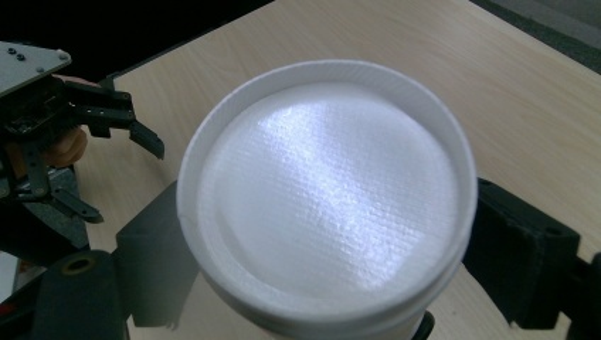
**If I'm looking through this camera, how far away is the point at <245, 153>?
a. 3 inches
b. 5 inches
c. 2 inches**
a

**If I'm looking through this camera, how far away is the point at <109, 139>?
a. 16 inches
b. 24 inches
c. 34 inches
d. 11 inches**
a

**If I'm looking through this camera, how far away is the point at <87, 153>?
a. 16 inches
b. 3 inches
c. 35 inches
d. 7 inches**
a

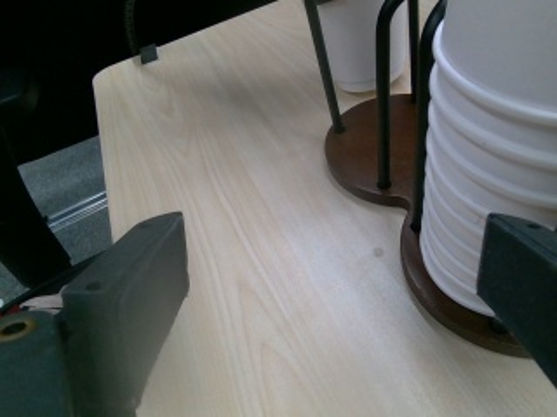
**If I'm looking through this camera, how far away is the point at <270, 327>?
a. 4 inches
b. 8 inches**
b

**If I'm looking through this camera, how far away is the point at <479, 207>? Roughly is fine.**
5 inches

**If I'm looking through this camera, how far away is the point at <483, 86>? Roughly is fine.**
4 inches

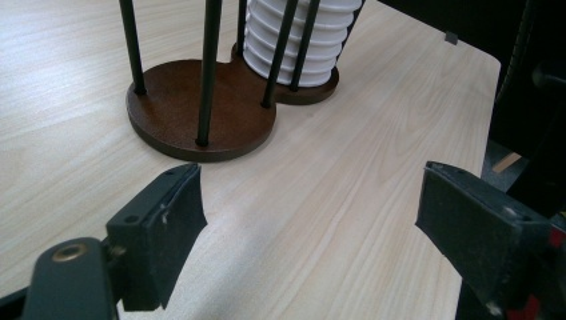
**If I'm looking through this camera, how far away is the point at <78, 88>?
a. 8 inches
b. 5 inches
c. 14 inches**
a

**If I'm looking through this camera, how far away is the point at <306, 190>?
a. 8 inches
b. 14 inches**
a

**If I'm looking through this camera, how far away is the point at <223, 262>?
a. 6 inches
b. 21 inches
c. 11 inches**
a

